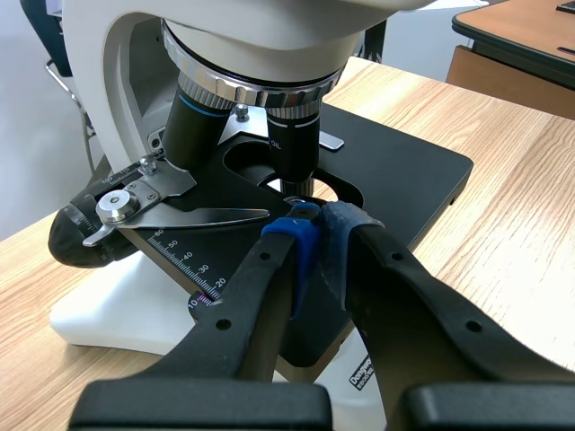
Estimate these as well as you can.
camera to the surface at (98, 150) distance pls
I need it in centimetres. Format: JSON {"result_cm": 127.4}
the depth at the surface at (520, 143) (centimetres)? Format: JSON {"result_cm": 48.8}
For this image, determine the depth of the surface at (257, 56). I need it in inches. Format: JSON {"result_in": 4.1}
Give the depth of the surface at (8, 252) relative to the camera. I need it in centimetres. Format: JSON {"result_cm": 39.5}
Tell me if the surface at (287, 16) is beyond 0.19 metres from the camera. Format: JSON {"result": false}
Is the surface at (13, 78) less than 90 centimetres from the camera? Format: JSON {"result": false}
